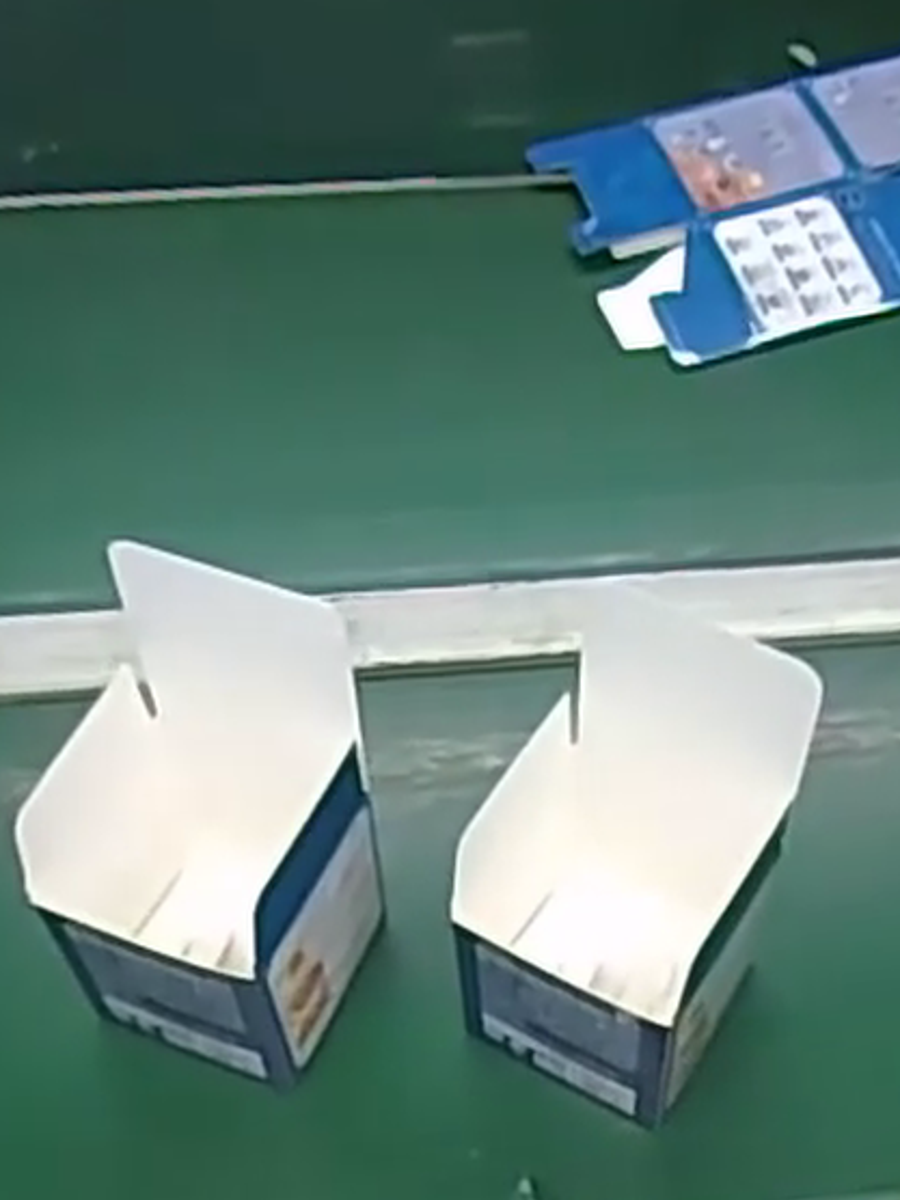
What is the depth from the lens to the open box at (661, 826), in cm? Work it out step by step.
Edges: (754, 639), (525, 1062)
Physical size across the view ~ 16.5 cm
Size in pixels = sqrt((754 - 525)**2 + (1062 - 639)**2) = 481 px
Focal length ~ 1660 px
Distance from the camera = focal length * physical size / size in pixels = 1660 * 16.5 / 481 = 56.9 cm
